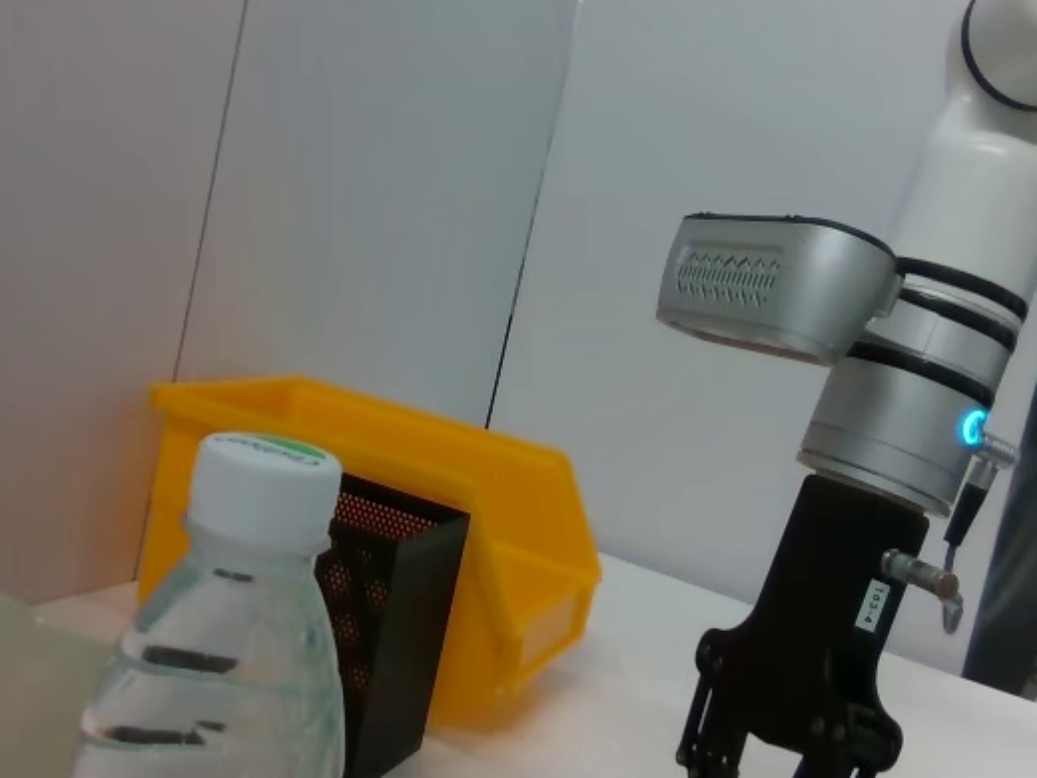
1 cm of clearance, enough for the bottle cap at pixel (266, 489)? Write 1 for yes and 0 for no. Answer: 0
